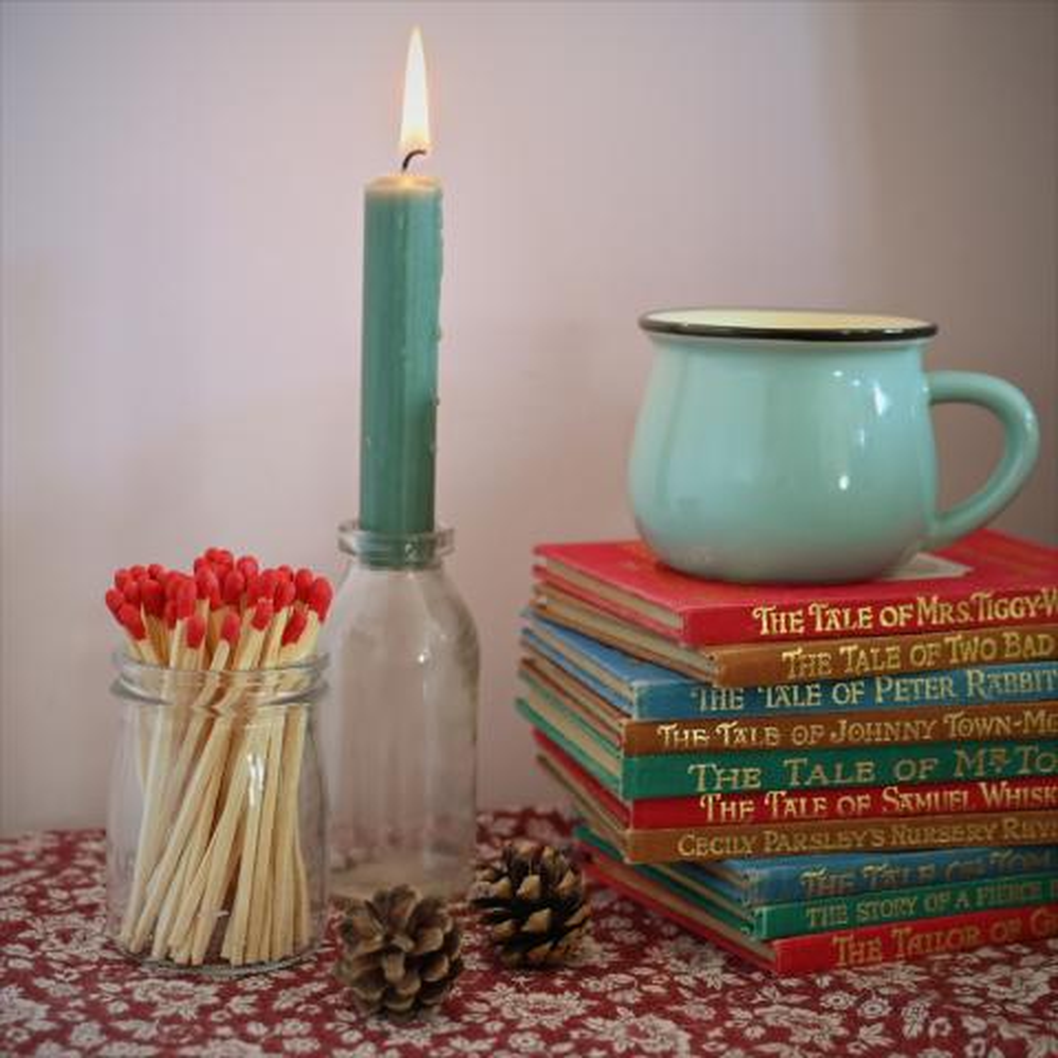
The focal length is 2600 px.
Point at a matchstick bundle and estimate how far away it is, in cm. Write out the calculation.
Location: (221, 759)
Edges: (221, 552), (221, 962)
Apparent span = 962 − 552 = 410 px
Physical span ≈ 11.1 cm
Depth = focal length × physical span / apparent span = 2600 × 11.1 / 410 = 70.4 cm
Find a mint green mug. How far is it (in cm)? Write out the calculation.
Location: (805, 446)
Edges: (633, 441), (1034, 450)
Apparent span = √((1034 − 633)² + (450 − 441)²) = 401 px
Physical span ≈ 11.5 cm
Depth = focal length × physical span / apparent span = 2600 × 11.5 / 401 = 74.6 cm
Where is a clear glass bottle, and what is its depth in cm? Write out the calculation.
Location: (402, 717)
Edges: (397, 536), (402, 880)
Apparent span = √((402 − 397)² + (880 − 536)²) = 344 px
Physical span ≈ 10.2 cm
Depth = focal length × physical span / apparent span = 2600 × 10.2 / 344 = 77.1 cm
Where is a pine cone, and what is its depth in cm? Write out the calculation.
Location: (400, 953)
Edges: (386, 1012), (413, 889)
Apparent span = √((413 − 386)² + (1012 − 889)²) = 126 px
Physical span ≈ 3.3 cm
Depth = focal length × physical span / apparent span = 2600 × 3.3 / 126 = 68.1 cm
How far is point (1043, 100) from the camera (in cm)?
87.8
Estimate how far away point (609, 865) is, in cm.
77.8
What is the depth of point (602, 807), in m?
0.75
